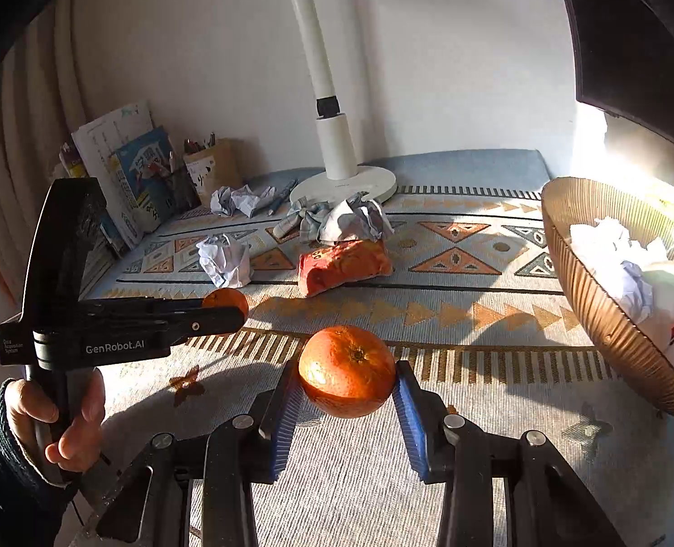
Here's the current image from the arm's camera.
How much farther the surface at <363, 173> is than the surface at <448, 310> from the camera: 21.0 cm.
From the viewpoint of this photo, the surface at <174, 204> is 56.5 cm away.
The image puts the surface at <572, 201> at a depth of 19.4 cm.
The surface at <531, 356> lies at roughly 15.3 cm from the camera.
Judging by eye, the surface at <401, 272> is 24.8 cm from the camera.
Seen from the camera, the surface at <191, 196> lies at a depth of 53.2 cm.
The direct distance between the surface at <401, 272> and the surface at <191, 196> works out to 50.0 cm.
